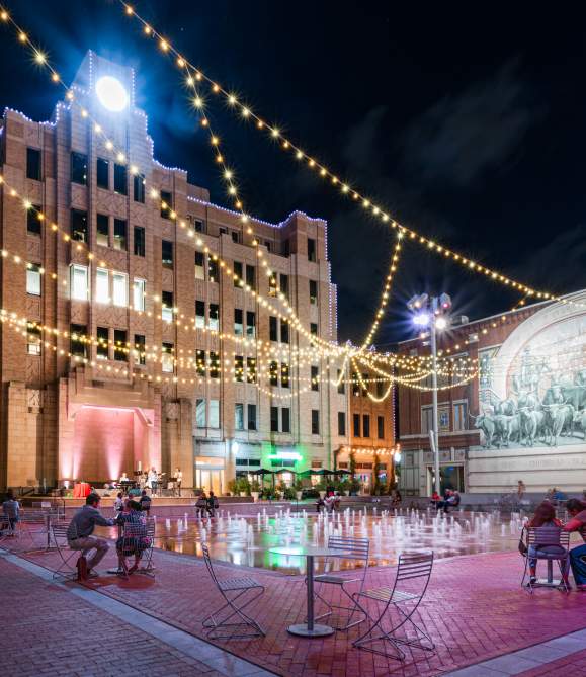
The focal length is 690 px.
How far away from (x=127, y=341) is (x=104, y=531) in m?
19.2

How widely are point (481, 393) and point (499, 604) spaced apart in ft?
111

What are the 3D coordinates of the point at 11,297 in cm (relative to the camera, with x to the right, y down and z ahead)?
(-1508, -222, 3684)

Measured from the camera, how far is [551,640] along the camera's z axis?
23.6ft

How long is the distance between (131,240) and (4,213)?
7.26 meters

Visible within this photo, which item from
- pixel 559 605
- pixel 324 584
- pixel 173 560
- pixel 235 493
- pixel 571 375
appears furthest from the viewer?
pixel 235 493

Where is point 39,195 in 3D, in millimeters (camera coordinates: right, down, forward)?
(-14412, -8128, 39156)

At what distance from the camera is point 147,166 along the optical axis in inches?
1690

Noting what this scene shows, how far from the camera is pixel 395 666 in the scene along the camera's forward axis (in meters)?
6.39

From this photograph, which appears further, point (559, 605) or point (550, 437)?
point (550, 437)

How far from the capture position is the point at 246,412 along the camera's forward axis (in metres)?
46.9

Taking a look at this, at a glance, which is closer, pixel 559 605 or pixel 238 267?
pixel 559 605

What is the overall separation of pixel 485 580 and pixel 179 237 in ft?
122

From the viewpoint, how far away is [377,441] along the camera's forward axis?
5694cm

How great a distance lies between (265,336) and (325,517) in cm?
2216

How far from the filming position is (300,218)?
5272cm

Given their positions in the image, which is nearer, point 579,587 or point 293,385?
point 579,587

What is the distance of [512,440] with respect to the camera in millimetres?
39469

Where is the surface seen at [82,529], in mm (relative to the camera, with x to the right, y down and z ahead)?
(-3419, 3107, 11164)

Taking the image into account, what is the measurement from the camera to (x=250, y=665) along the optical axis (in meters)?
6.40

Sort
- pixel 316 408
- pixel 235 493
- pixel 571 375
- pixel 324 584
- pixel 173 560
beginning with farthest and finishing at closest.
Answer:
pixel 316 408 > pixel 235 493 > pixel 571 375 > pixel 173 560 > pixel 324 584

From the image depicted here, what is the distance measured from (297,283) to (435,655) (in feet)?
148

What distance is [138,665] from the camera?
6.36 metres
